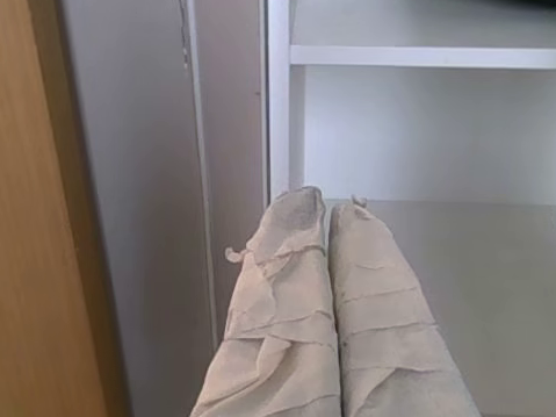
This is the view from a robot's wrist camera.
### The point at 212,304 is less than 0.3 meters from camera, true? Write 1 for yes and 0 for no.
0

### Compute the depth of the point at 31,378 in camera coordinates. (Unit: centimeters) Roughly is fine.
The depth is 56 centimeters.

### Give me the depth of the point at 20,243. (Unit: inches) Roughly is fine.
I'd estimate 20 inches.

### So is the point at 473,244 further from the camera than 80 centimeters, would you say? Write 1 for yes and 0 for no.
1

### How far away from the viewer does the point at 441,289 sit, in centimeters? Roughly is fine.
Roughly 107 centimeters from the viewpoint.

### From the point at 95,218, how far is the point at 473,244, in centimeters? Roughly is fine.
Best guess: 69 centimeters.

